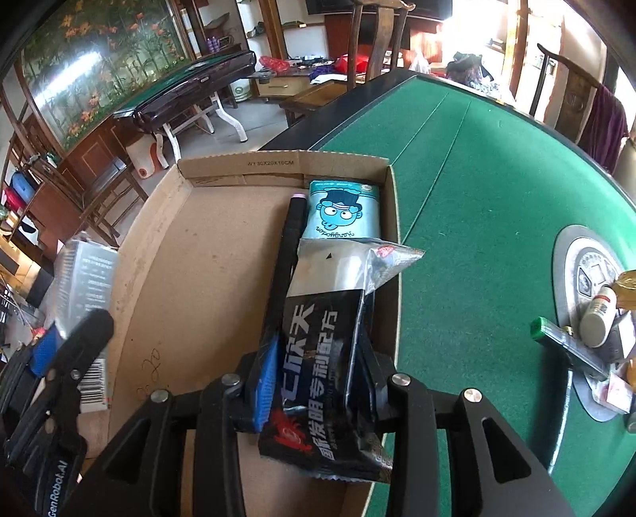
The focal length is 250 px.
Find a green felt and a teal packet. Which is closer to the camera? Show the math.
Green felt: at (500, 185), depth ~ 20.2 cm
Teal packet: at (343, 208), depth ~ 16.5 cm
Depths: 16.5 < 20.2
Answer: teal packet
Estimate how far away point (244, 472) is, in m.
0.109
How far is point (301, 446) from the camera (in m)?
0.082
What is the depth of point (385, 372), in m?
0.088
